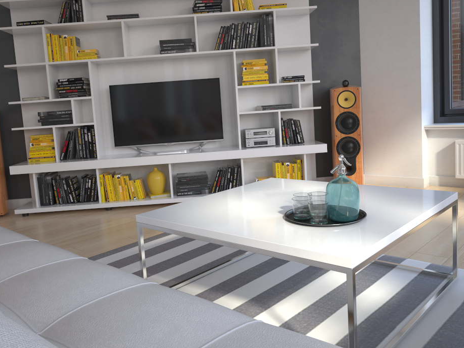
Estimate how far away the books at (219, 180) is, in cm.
444.7
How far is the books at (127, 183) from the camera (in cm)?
442.7
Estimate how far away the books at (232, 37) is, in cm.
437.7
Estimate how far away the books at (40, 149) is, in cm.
448.8
